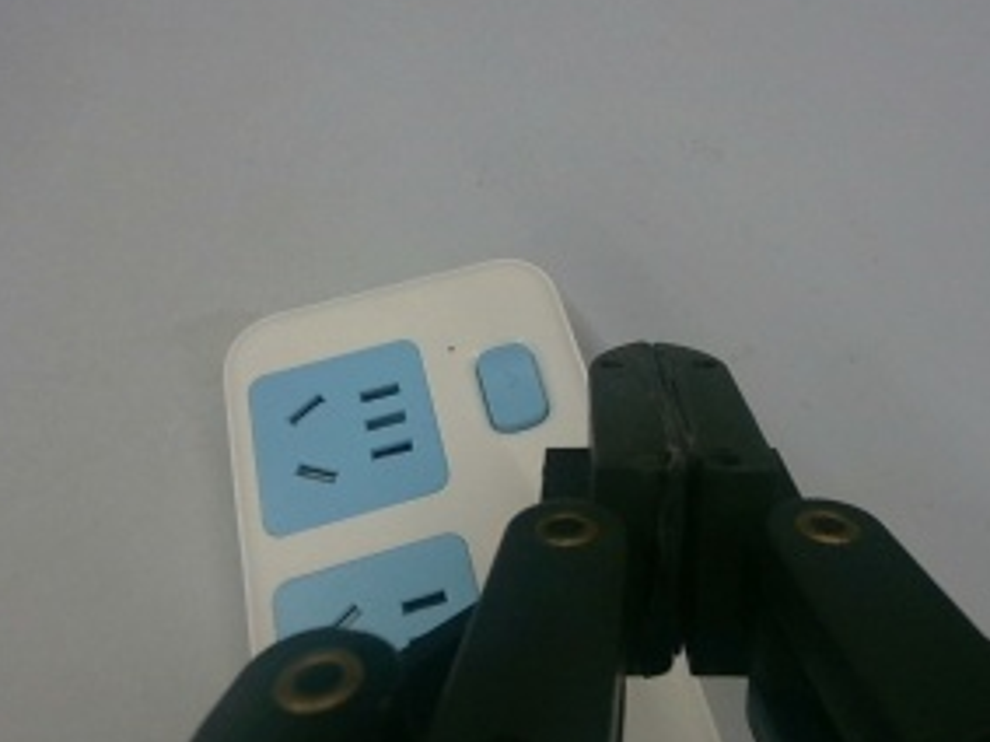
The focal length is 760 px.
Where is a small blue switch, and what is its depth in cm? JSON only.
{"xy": [512, 379], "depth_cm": 14.7}
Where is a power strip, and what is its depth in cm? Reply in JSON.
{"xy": [351, 453], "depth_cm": 14.2}
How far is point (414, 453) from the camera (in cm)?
14.2
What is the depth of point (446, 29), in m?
0.240
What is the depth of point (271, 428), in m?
0.144
